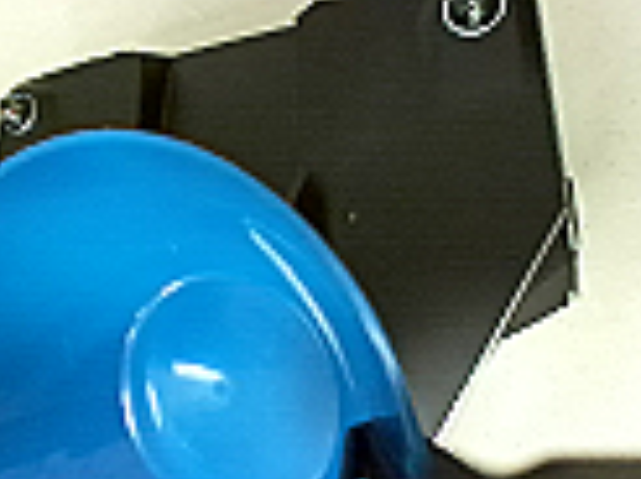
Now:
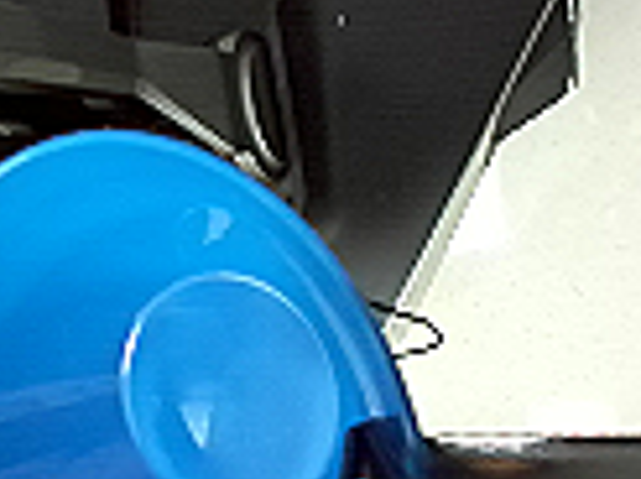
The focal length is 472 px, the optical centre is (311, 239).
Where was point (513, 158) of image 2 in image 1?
[514, 344]
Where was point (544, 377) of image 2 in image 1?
out of view
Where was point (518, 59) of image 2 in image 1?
[524, 278]
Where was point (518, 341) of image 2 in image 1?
out of view
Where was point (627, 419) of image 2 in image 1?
out of view
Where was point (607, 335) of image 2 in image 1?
out of view
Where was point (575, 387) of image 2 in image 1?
out of view
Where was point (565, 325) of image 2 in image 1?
out of view
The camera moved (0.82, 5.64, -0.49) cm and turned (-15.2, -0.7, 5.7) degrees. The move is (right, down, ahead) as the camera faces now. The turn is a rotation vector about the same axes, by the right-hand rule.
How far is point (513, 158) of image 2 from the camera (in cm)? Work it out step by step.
Same point in image 1: (514, 344)
Lens distortion: small
With the camera's turn undone = (514, 344) rotated by (15.2, 0.7, -5.7) degrees = (520, 197)
Parallax in y = 197 − 158 = 39 px
Pixels from centre = 197 − 239 = -42 px
Depth = (focal length × move down − pixels from centre × move ahead) / parallax = (472 × 5.64 − (-42) × (-0.49)) / 39 = (2662.08 − 20.58) / 39 = 2641.5 / 39 = 67.7 cm
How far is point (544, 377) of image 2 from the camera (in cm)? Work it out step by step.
Same point in image 1: out of view, so can't triangulate
Depth ≈ 70.6 cm
